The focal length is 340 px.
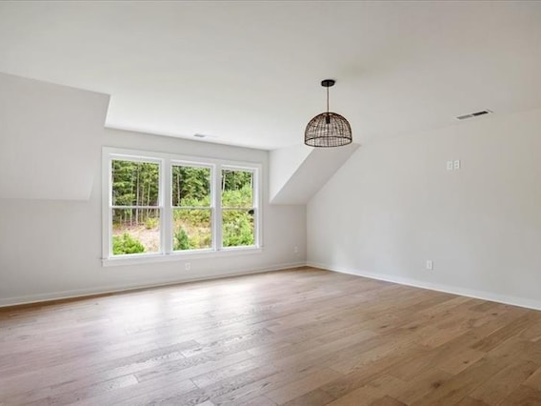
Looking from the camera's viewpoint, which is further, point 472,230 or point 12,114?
point 472,230

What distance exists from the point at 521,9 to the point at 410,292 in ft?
12.6

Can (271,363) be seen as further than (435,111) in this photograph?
No

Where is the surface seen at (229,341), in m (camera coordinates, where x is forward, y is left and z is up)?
(3.17, 0.39, -1.30)

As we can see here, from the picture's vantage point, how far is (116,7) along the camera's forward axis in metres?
2.11

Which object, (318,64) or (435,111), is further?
(435,111)

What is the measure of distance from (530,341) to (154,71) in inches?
166

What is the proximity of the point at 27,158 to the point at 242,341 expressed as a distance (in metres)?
3.23

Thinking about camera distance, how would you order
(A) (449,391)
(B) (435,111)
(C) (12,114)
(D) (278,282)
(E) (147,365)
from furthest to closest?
1. (D) (278,282)
2. (B) (435,111)
3. (C) (12,114)
4. (E) (147,365)
5. (A) (449,391)

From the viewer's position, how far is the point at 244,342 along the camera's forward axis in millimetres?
3140

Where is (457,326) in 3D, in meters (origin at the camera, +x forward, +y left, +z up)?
(3.50, -1.96, -1.29)

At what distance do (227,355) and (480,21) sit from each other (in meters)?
3.12

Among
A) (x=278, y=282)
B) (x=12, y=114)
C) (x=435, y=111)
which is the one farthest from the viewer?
(x=278, y=282)

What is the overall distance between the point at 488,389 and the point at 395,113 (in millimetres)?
3169

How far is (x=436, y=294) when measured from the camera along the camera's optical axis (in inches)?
187

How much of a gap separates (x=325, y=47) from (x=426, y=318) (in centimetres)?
305

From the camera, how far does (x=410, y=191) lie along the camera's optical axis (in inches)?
213

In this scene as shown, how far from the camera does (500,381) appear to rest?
2.38m

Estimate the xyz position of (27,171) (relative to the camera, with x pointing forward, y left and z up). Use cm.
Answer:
(409, 291, 38)

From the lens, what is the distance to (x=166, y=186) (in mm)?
5585

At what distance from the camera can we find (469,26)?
7.50 feet

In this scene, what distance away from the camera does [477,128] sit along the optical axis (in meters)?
4.59

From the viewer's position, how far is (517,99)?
3.75m
